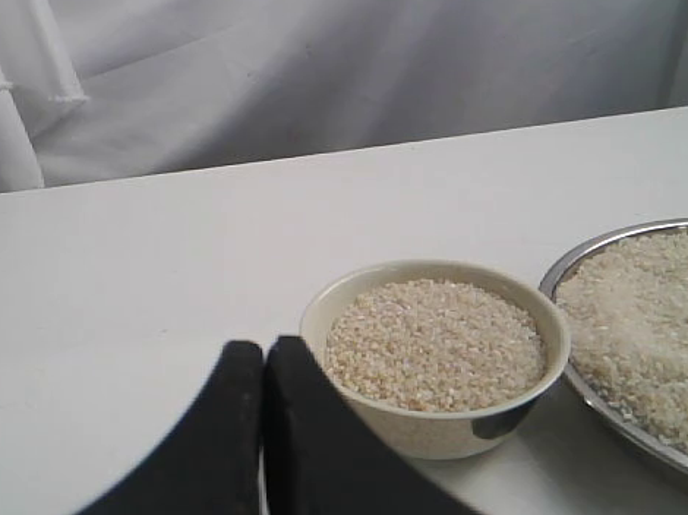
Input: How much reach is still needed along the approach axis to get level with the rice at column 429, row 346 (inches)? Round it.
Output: roughly 9 inches
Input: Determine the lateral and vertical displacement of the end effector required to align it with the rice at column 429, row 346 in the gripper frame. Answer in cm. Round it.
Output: 9 centimetres to the right, 11 centimetres down
